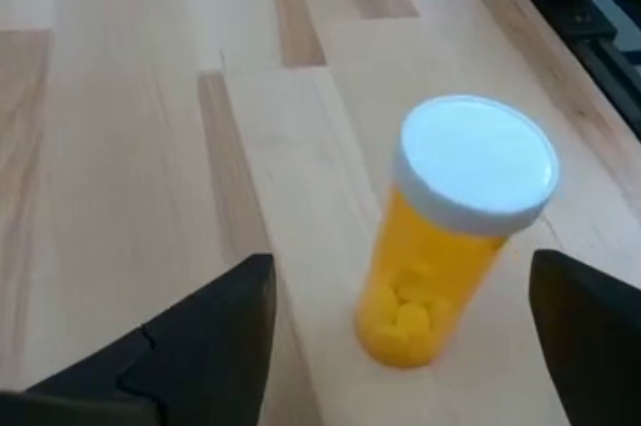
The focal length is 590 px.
The distance separating the small orange bottle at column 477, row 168 from the fingertips is 2.9 centimetres.
